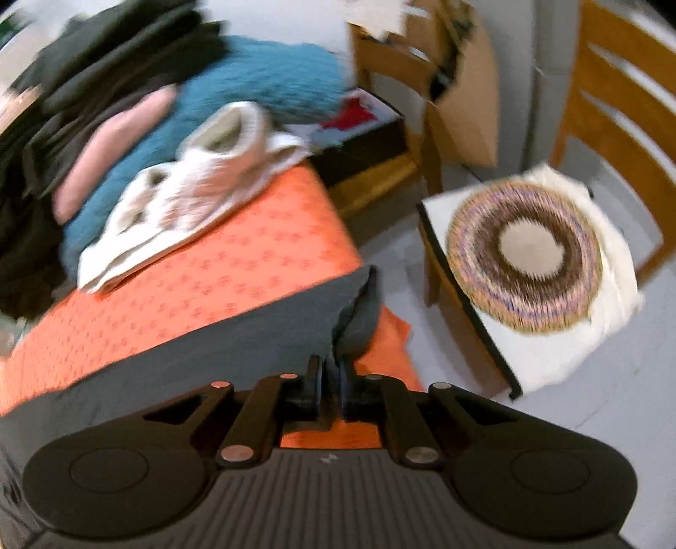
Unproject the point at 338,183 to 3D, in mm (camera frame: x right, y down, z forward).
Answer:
(19, -266, 782)

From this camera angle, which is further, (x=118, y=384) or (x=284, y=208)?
(x=284, y=208)

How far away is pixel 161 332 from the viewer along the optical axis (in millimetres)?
252

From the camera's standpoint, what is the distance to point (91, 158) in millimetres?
238

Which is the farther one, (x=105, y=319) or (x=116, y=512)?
(x=105, y=319)

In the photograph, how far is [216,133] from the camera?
243mm

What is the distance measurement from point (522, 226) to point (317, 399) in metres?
0.639

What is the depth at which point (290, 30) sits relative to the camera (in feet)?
2.351

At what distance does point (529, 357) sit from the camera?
1.477 feet

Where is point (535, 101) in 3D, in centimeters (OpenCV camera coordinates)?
(58.7, -53.3, 64.2)

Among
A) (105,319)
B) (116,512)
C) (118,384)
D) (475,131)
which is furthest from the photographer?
(475,131)

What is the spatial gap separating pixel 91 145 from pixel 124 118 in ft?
0.162

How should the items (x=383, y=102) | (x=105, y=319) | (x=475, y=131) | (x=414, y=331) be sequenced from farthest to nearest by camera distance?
(x=414, y=331) → (x=383, y=102) → (x=475, y=131) → (x=105, y=319)

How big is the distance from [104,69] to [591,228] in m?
0.838

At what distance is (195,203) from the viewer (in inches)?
11.09

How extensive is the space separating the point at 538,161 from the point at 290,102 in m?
0.898

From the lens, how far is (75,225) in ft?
0.935

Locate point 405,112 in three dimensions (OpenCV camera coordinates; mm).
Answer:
(213, -499, 783)

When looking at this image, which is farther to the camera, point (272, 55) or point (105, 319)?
point (105, 319)

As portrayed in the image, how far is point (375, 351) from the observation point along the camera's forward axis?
194mm

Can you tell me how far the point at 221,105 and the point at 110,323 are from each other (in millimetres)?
254

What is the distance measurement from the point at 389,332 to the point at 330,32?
0.992 metres

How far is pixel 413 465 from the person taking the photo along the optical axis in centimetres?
5.3
